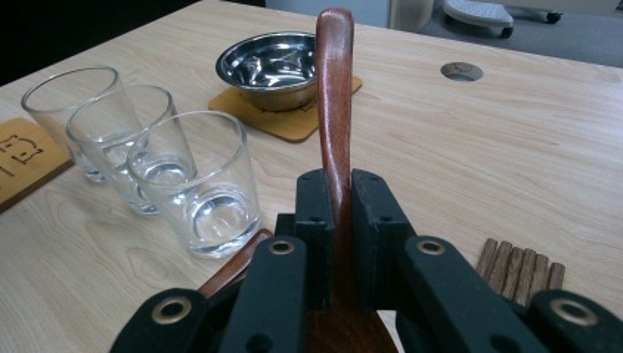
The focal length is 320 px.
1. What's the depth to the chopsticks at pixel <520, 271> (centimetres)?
20.9
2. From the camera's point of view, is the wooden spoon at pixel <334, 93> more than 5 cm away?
yes
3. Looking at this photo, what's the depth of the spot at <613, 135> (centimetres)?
30.0
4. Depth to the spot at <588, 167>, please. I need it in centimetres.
27.4
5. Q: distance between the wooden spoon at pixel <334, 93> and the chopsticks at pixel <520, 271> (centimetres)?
18.6
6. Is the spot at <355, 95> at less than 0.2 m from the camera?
no
